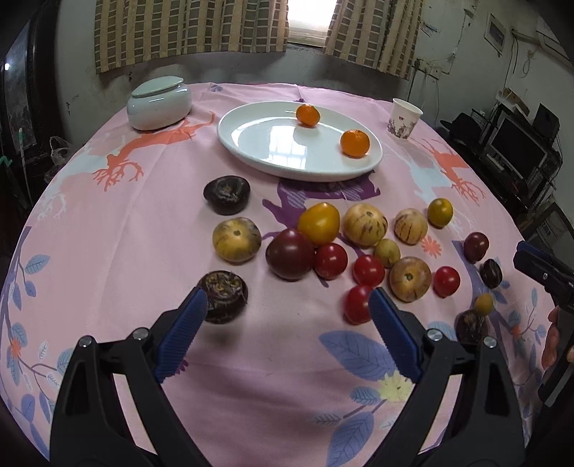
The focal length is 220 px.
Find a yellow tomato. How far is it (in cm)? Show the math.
Location: (318, 223)
Endpoints: (306, 210), (336, 236)
Apparent size = √((336 - 306)² + (236 - 210)²) = 40 px
True size ≈ 3.5 cm
Depth = focal length × true size / apparent size = 220 × 3.5 / 40 = 19.2 cm
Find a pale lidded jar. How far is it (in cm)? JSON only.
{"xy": [160, 102], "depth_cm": 29.9}
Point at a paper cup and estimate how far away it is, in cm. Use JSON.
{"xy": [404, 118], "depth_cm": 37.0}
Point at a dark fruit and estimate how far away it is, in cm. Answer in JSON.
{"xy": [224, 300], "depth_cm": 14.6}
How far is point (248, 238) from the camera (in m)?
0.18
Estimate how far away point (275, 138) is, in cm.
33.0
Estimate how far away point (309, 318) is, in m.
0.17
